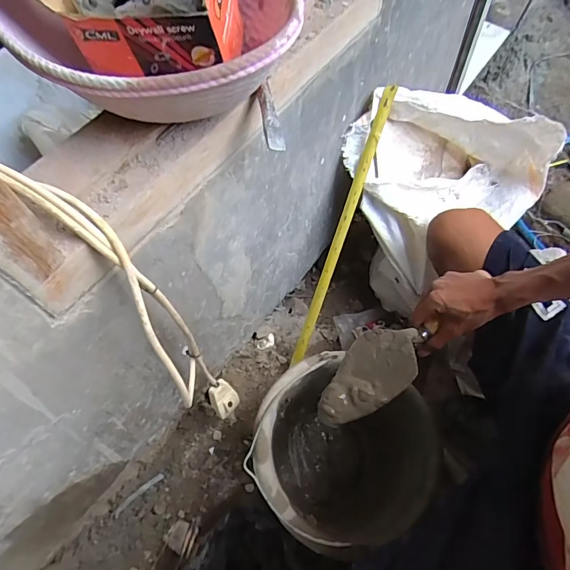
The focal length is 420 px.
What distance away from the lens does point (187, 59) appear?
35.5cm

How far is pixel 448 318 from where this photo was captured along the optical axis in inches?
19.87

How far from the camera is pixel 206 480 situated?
658 millimetres

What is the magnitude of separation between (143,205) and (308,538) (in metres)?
0.416

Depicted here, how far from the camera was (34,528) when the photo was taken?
49.1 cm

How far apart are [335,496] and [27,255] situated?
56.0 centimetres

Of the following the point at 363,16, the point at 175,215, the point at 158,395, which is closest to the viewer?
the point at 175,215

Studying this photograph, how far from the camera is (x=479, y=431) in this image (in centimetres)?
67.0

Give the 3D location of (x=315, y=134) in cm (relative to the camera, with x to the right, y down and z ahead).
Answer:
(4.1, -19.3, 56.6)

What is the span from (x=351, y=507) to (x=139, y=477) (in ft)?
1.119

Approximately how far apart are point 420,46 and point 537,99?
0.728 metres

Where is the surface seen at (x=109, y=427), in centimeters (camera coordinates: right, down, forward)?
(-21.5, 17.7, 51.2)

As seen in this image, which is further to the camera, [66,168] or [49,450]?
[49,450]

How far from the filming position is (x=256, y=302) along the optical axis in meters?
0.697

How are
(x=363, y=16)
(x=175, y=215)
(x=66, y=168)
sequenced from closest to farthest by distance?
(x=66, y=168), (x=175, y=215), (x=363, y=16)

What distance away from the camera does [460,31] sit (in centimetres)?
86.1

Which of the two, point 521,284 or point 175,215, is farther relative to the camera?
point 521,284

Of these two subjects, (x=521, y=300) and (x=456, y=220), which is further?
(x=456, y=220)

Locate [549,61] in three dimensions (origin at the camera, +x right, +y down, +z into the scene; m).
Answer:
(0.786, -0.656, 1.280)

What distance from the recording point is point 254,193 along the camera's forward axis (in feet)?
1.708

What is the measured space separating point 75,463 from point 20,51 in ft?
1.384

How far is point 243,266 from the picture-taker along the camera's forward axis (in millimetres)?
586

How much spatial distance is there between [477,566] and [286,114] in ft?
1.661
